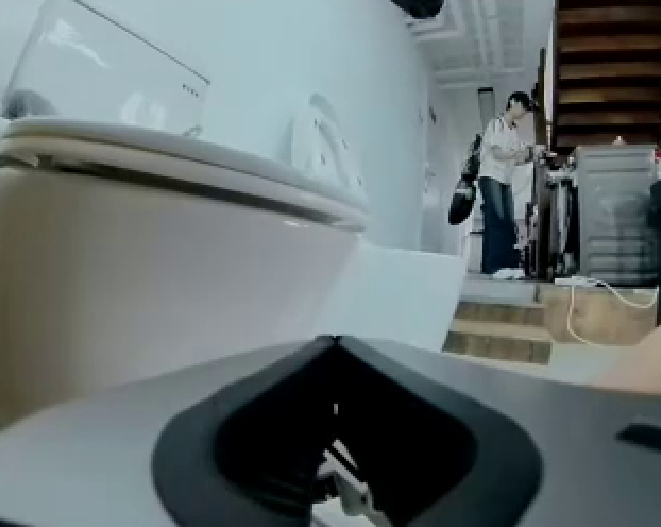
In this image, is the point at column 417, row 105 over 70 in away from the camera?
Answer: Yes
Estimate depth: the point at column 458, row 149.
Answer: 175.4 in
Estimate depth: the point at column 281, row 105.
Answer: 42.9 in
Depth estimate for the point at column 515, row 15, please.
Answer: 79.7 in
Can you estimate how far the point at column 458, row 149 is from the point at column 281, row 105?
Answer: 162.6 in
